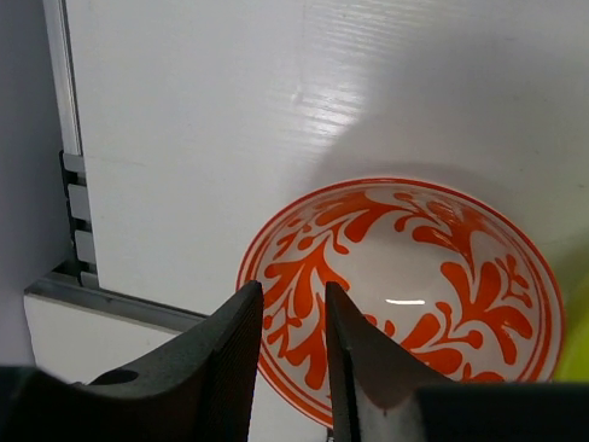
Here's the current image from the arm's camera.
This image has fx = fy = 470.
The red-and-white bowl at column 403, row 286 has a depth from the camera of 206 mm.
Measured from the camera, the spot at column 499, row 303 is 182 mm away.
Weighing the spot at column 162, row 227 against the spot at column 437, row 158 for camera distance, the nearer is the spot at column 437, row 158.
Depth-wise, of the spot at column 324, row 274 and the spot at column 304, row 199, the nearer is the spot at column 304, row 199.
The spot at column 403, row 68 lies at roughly 183 mm from the camera.
